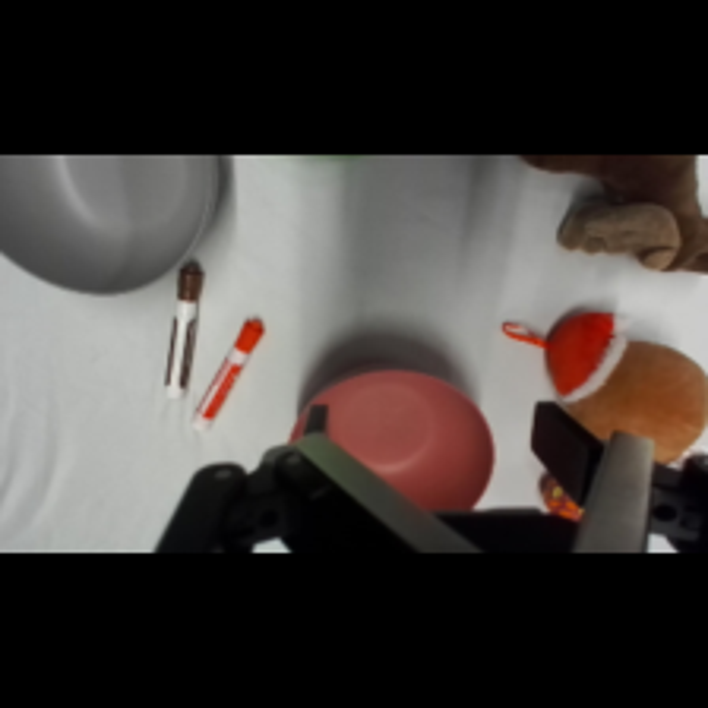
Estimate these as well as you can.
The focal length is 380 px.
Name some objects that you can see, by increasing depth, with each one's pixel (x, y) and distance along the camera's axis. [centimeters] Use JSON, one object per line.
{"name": "brown stuffed animal", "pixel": [652, 213], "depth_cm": 25.1}
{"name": "plush toy with santa hat", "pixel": [611, 384], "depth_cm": 29.8}
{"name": "gray bowl", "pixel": [77, 222], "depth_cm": 30.7}
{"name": "brown marker", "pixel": [191, 276], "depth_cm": 31.4}
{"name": "red marker", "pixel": [251, 336], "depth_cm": 33.4}
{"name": "orange patterned object", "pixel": [554, 500], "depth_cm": 37.4}
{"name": "pink bowl", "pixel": [412, 431], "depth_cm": 37.6}

